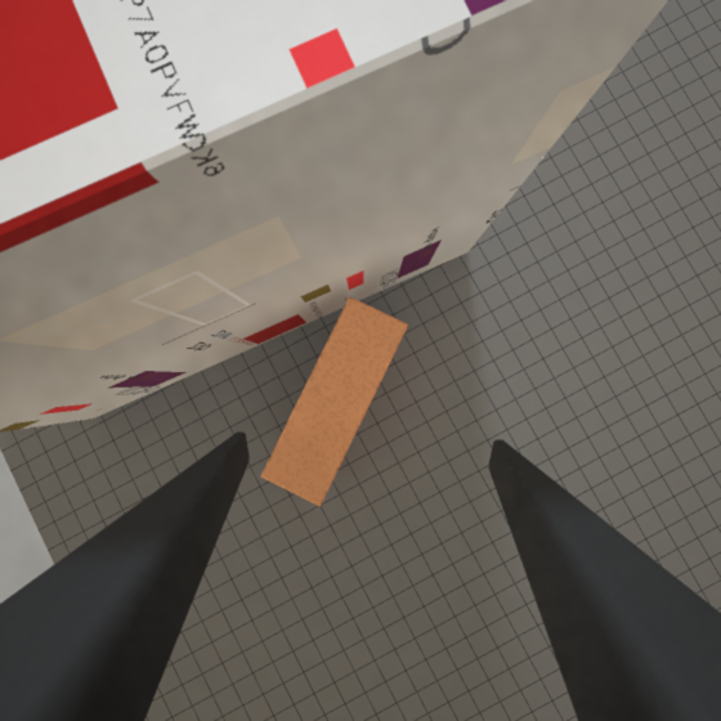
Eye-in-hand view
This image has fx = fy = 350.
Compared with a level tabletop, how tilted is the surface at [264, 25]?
roughly 0°
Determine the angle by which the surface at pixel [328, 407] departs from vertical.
roughly 90°
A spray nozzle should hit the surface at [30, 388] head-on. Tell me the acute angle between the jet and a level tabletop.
roughly 0°
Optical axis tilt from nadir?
roughly 3°
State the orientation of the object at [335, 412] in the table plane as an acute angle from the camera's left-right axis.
roughly 64°
